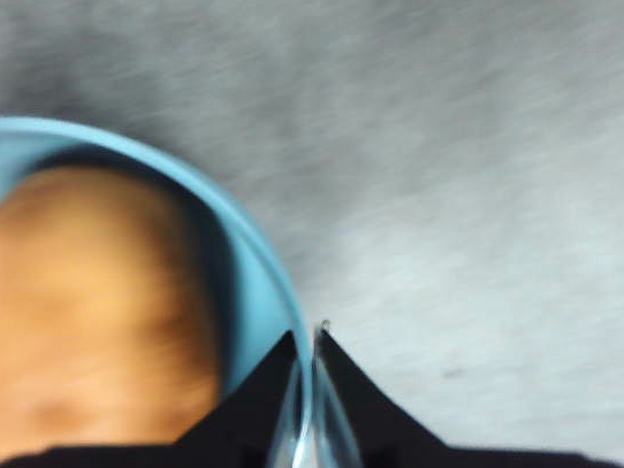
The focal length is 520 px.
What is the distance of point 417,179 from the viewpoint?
15.8cm

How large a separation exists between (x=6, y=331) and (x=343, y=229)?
0.10 m

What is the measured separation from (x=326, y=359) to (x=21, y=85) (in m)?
0.13

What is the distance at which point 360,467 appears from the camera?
7.3cm

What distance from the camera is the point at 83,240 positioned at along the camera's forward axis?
0.407 feet

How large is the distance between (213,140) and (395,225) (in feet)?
0.20

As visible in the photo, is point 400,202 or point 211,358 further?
point 400,202

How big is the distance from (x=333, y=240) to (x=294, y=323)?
0.04 meters

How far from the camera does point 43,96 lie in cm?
16.1

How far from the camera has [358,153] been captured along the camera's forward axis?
0.516 ft

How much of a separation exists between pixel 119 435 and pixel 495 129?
129mm

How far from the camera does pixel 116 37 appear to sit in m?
0.15

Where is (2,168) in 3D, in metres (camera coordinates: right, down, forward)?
(-0.081, -0.017, 0.137)

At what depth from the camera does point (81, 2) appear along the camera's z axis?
152 millimetres

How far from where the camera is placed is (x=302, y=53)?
5.91 inches

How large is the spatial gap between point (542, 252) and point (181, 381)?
113mm

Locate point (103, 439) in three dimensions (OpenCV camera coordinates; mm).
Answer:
(-49, 48, 121)

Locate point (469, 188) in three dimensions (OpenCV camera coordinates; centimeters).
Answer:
(4.7, -1.4, 15.7)

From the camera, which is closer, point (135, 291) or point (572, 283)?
point (135, 291)

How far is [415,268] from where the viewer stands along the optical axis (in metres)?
0.17

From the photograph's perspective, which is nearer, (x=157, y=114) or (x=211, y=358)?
(x=211, y=358)
